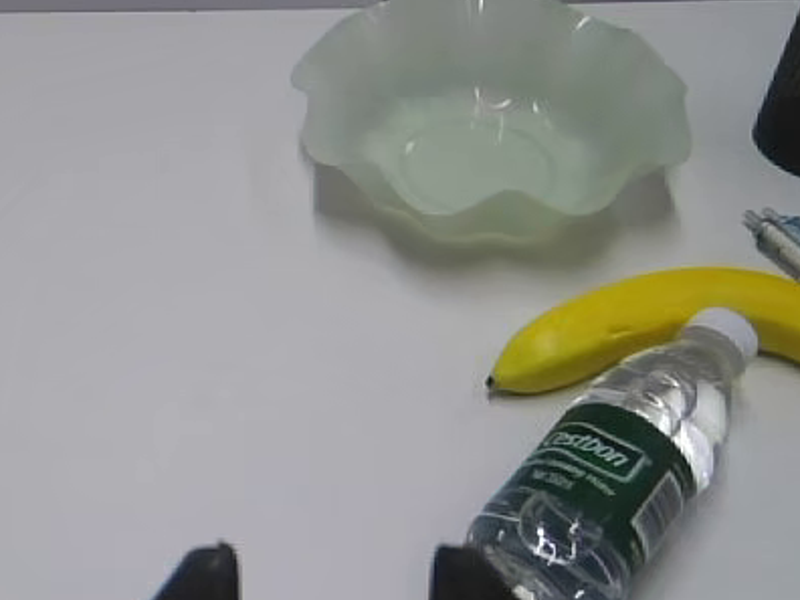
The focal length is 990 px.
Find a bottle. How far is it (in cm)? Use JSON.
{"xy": [580, 518], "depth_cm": 35.3}
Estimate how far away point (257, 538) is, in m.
0.409
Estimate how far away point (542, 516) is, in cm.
35.6
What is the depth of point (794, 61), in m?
0.563
